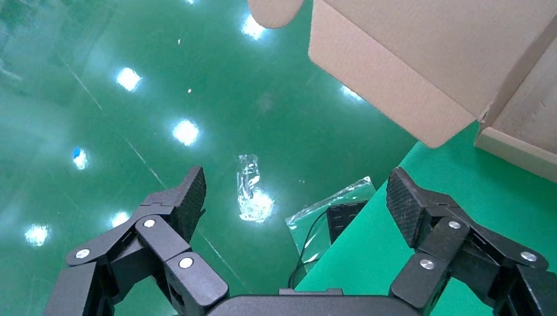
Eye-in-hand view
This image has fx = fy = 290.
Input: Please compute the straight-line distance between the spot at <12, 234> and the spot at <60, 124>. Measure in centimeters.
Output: about 23.3 centimeters
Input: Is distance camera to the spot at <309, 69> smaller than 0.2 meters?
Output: no
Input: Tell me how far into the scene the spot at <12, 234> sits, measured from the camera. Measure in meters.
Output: about 0.556 meters
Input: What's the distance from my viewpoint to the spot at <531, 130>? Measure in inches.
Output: about 9.9 inches
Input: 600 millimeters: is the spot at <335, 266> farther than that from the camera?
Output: no
